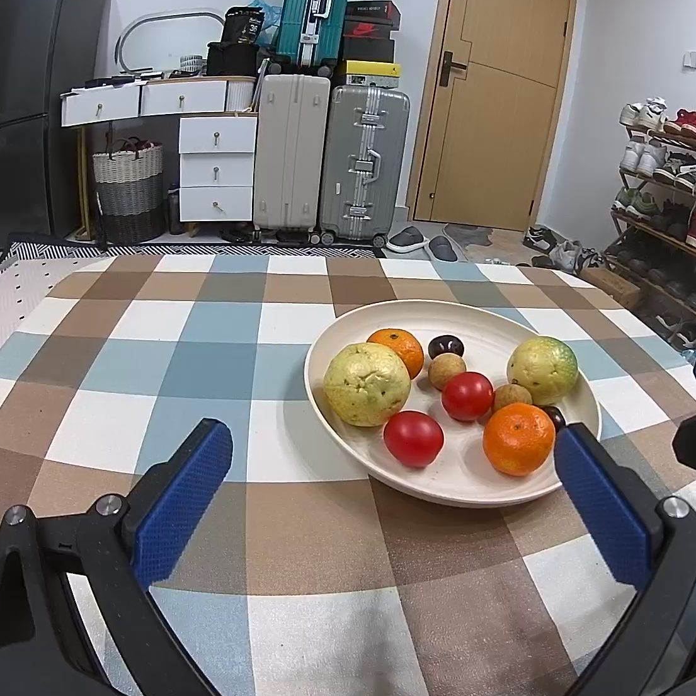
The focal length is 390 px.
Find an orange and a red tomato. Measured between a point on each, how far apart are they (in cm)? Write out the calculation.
Orange: pixel (520, 431), depth ≈ 21.8 cm
Red tomato: pixel (411, 434), depth ≈ 21.7 cm
Offset across the image ≈ 6.6 cm
Depth offset = 21.8 - 21.7 = 0.1 cm
Distance = √(offset across the image² + depth offset²) = √(6.6² + 0.1²) = 6.6 cm
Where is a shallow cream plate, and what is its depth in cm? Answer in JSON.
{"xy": [460, 477], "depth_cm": 22.5}
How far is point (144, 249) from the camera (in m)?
1.648
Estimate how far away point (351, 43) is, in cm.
161.6
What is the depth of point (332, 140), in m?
1.715
